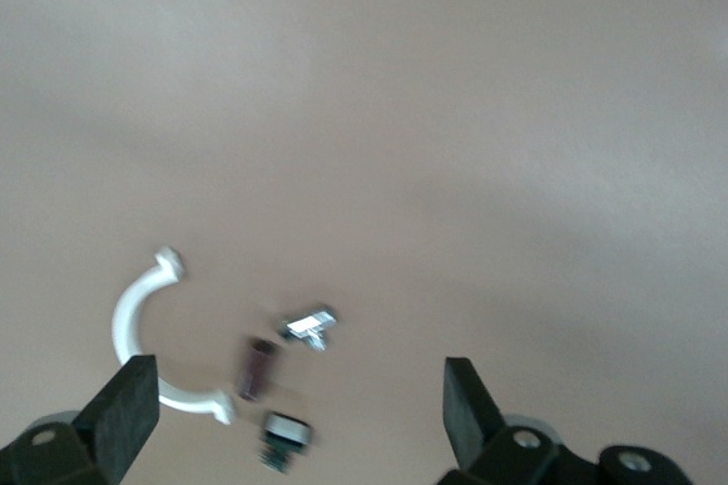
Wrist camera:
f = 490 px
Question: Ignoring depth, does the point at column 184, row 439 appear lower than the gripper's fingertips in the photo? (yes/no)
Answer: Yes.

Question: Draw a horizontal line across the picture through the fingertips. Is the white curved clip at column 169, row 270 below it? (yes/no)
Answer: No.

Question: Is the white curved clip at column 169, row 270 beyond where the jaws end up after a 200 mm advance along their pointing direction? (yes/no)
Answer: yes

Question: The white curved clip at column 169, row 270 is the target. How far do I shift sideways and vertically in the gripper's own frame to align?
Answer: Move 0.160 m to the left and 0.041 m down.

